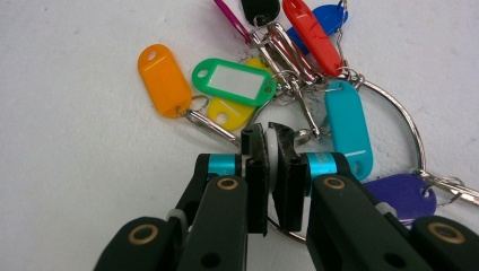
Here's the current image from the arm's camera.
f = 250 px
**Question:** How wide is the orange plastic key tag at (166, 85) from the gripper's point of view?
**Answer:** Around 21 mm across.

